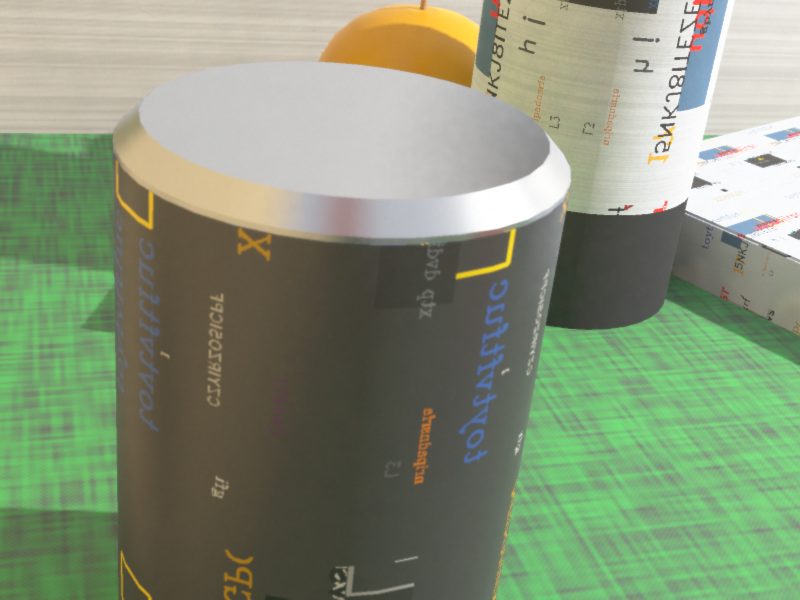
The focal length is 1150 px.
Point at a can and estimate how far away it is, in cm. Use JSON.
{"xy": [325, 331], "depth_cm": 16.2}
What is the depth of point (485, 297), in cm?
16.8
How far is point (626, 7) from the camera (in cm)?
32.1
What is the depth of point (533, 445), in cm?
30.6
